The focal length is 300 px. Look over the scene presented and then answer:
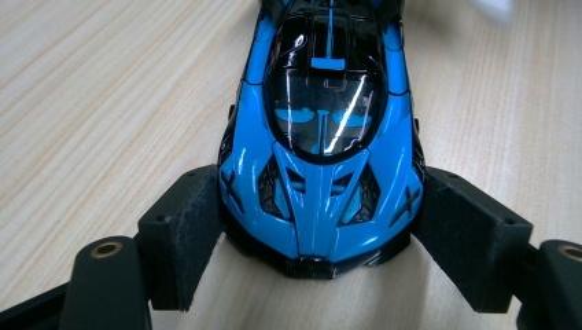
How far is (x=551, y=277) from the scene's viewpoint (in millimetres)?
53

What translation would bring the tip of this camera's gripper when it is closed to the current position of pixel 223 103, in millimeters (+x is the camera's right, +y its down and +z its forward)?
(-41, -36, 26)

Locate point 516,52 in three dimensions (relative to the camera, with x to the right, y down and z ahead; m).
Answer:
(0.112, -0.056, 0.147)

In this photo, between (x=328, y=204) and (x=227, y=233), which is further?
(x=227, y=233)

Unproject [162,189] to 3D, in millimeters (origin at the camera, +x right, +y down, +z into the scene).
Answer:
(-52, 10, 121)

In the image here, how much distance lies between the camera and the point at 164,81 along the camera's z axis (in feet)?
0.48

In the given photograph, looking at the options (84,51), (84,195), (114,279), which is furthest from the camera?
(84,51)

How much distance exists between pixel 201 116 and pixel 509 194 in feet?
0.43

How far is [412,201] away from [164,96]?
12.0cm

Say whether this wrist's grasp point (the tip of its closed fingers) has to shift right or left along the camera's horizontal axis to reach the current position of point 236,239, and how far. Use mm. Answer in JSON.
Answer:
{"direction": "left", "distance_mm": 27}

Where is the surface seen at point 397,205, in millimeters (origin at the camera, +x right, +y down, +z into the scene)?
(29, 11, 81)

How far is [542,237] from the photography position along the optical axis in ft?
0.35

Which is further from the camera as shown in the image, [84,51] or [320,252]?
[84,51]

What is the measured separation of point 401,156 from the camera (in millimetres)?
85

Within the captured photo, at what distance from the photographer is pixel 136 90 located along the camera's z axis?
0.15m

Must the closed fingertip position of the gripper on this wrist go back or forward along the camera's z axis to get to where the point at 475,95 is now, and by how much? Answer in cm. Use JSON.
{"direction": "forward", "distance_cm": 2.3}

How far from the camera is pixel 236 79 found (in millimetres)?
146

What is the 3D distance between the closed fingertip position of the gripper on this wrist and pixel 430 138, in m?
0.06

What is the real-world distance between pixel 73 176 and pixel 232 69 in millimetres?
85

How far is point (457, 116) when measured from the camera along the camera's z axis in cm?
13.1

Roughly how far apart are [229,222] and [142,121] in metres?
0.08

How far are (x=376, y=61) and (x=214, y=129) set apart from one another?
74mm

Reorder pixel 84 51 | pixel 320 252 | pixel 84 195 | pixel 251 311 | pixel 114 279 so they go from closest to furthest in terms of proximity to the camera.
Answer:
pixel 114 279 → pixel 320 252 → pixel 251 311 → pixel 84 195 → pixel 84 51

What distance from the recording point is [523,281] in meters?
0.06

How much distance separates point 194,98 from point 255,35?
0.05 m

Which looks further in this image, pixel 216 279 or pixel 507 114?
pixel 507 114

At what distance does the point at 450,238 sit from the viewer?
7.5 centimetres
